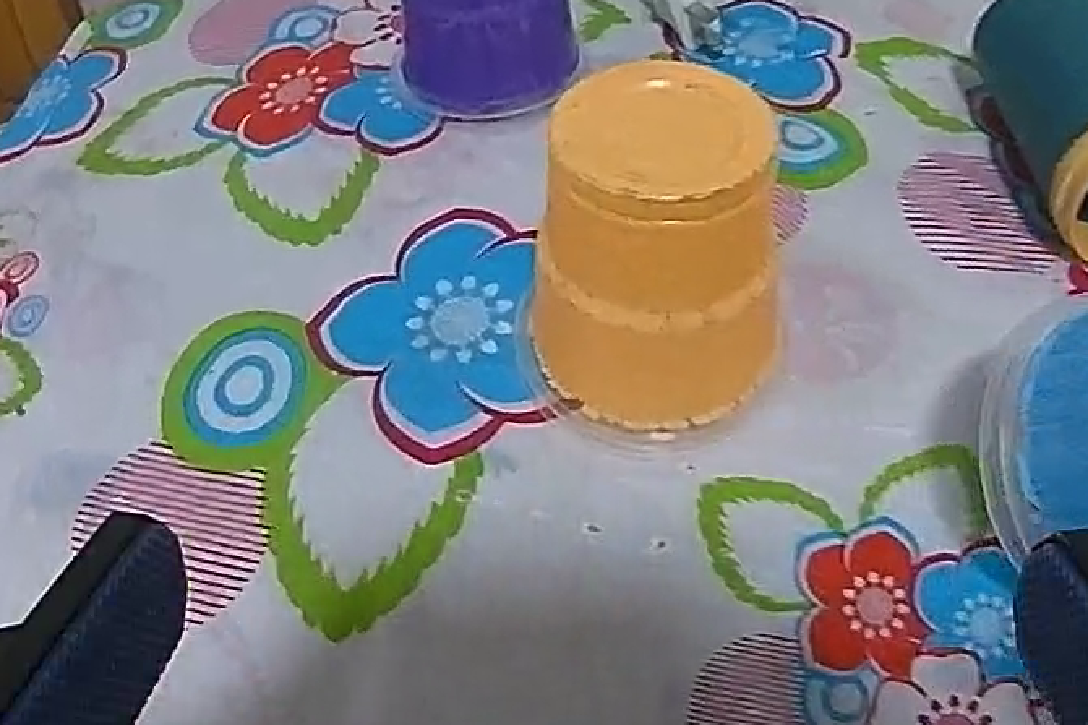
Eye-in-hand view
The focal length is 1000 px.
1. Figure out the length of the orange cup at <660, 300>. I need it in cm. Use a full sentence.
The real-world length of the orange cup at <660, 300> comes to approximately 9.2 cm.
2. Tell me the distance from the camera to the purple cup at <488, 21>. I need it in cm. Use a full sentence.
The z-distance from the camera to the purple cup at <488, 21> is 34.0 cm.
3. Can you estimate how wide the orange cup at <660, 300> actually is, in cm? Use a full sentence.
The real width of the orange cup at <660, 300> is roughly 5.7 cm.
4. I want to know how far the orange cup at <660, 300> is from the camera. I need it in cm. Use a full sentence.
The orange cup at <660, 300> lies at roughly 23.0 cm from the camera.
